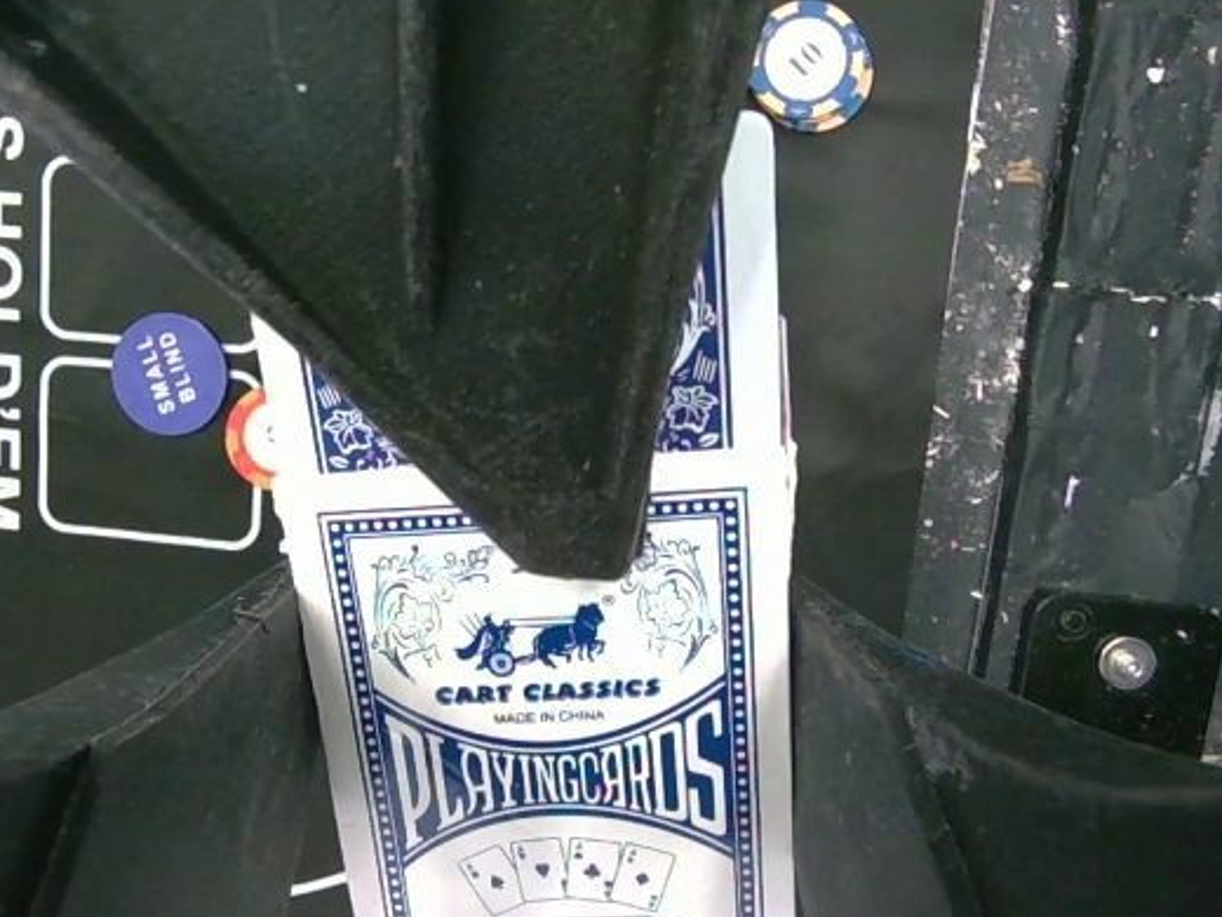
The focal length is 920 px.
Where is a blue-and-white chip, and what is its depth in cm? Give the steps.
Position in the image: (814, 62)
Opposite edges: (796, 127), (833, 6)
Size in pixels = √((833 - 796)² + (127 - 6)²) = 127 px
Real size ≈ 4.2 cm
Distance from the camera = focal length × real size / size in pixels = 920 × 4.2 / 127 = 30.4 cm
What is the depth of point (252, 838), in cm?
7.4
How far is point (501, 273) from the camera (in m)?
0.083
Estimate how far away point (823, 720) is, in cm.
8.4
